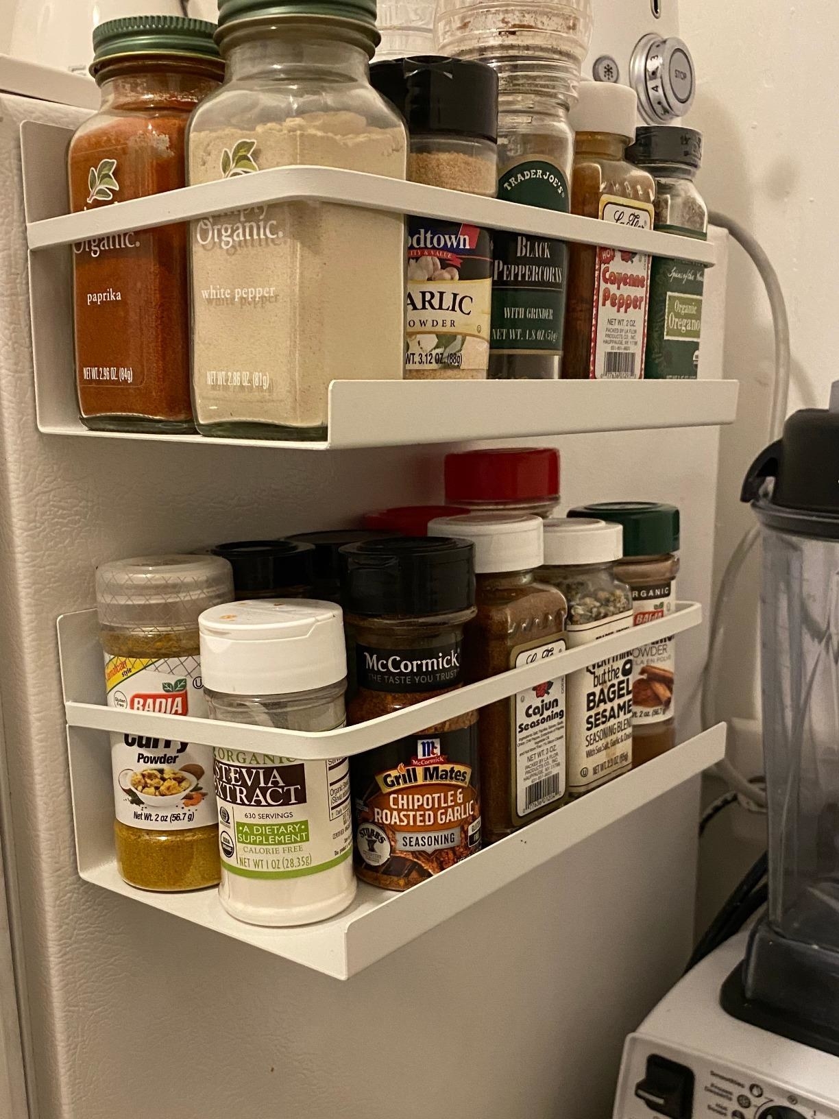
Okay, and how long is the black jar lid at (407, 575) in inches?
1.6
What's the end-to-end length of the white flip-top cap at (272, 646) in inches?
1.6
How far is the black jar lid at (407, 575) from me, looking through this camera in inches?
18.5
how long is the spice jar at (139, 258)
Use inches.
4.8
